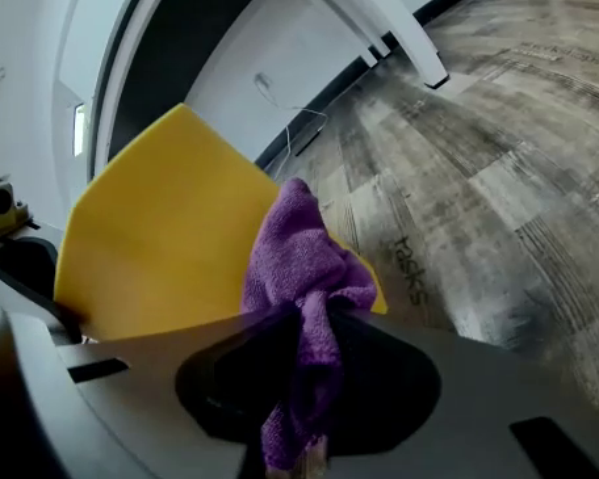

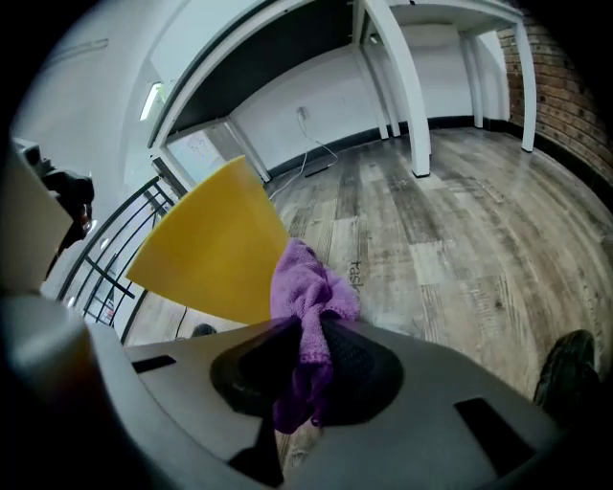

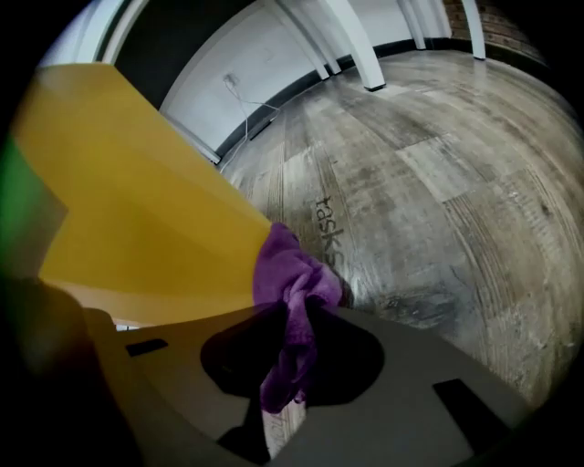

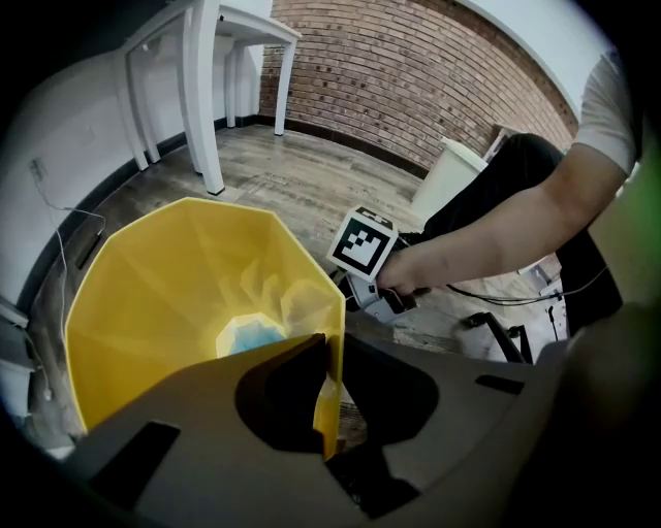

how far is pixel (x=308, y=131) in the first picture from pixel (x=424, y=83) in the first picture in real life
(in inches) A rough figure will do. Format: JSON {"answer_in": 28}
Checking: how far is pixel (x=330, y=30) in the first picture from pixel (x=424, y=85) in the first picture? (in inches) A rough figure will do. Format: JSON {"answer_in": 30}
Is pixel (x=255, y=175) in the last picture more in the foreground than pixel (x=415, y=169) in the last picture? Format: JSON {"answer": true}
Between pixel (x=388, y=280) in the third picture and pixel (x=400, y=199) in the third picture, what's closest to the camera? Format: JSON {"answer": "pixel (x=388, y=280) in the third picture"}
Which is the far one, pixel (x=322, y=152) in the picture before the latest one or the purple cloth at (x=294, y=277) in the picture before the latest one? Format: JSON {"answer": "pixel (x=322, y=152) in the picture before the latest one"}
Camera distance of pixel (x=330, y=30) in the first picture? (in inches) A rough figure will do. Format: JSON {"answer_in": 27}
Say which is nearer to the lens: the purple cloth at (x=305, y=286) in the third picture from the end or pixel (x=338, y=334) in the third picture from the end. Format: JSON {"answer": "pixel (x=338, y=334) in the third picture from the end"}
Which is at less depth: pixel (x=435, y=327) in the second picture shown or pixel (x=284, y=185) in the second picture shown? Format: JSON {"answer": "pixel (x=435, y=327) in the second picture shown"}
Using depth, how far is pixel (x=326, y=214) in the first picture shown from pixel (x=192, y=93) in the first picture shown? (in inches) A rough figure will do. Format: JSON {"answer_in": 49}
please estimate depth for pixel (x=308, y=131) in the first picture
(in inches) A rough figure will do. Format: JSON {"answer_in": 40}
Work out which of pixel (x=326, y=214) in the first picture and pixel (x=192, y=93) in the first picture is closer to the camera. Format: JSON {"answer": "pixel (x=326, y=214) in the first picture"}
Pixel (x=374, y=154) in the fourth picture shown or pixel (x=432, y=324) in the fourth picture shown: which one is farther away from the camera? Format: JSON {"answer": "pixel (x=374, y=154) in the fourth picture shown"}
